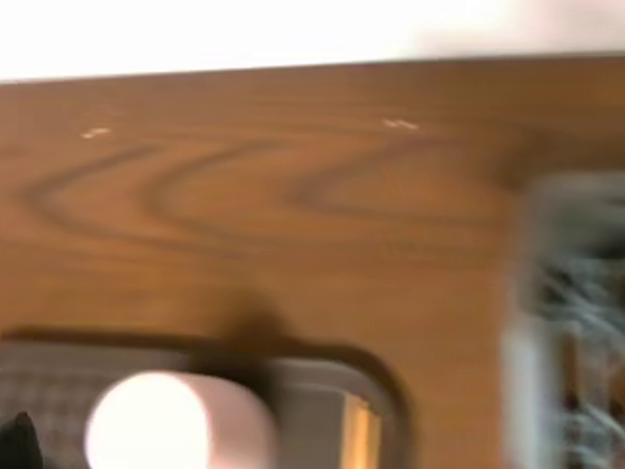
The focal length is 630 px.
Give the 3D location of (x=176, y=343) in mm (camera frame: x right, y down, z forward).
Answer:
(-84, 68, 405)

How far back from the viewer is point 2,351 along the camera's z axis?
1.366 ft

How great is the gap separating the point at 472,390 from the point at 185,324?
182 mm

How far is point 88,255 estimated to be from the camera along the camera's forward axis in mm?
445

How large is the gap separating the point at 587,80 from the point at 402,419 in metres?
0.255

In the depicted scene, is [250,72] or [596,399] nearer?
[596,399]

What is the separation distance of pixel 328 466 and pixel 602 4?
0.324 metres

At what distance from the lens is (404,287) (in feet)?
1.264

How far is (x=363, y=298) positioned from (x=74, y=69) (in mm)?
292

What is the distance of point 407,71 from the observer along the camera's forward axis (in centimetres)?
44.5

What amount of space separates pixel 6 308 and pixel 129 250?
0.091m

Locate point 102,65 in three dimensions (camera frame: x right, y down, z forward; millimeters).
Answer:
(-157, -128, 491)

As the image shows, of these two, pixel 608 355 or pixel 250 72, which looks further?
pixel 250 72

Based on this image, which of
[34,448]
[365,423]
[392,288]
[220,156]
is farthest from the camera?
[220,156]

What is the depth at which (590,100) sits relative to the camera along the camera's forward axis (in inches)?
15.93

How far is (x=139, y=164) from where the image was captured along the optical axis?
18.32 inches

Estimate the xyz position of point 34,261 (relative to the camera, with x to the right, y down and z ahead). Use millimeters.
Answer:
(-190, 19, 453)

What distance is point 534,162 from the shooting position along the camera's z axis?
15.64 inches

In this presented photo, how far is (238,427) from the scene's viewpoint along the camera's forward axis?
324mm

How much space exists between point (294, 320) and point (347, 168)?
0.108 metres

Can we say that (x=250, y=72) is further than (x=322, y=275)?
Yes

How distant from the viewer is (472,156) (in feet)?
1.339

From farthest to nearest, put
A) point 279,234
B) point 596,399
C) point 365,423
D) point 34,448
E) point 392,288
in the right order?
point 279,234 > point 392,288 > point 365,423 > point 596,399 > point 34,448
